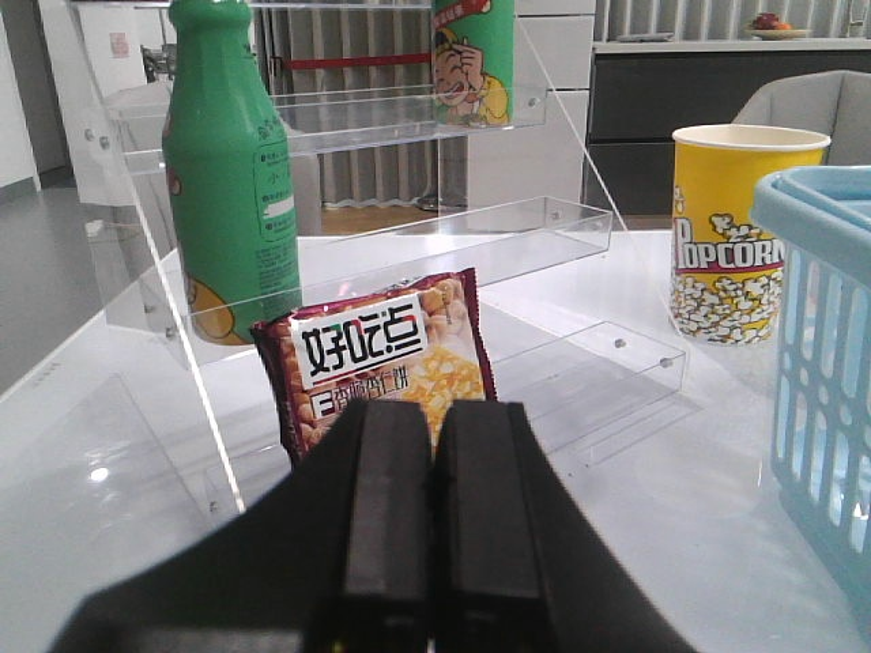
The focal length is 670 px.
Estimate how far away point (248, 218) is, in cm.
35.5
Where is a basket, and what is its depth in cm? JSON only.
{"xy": [814, 207], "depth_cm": 31.2}
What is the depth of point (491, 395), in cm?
42.0
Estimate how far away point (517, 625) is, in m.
0.070
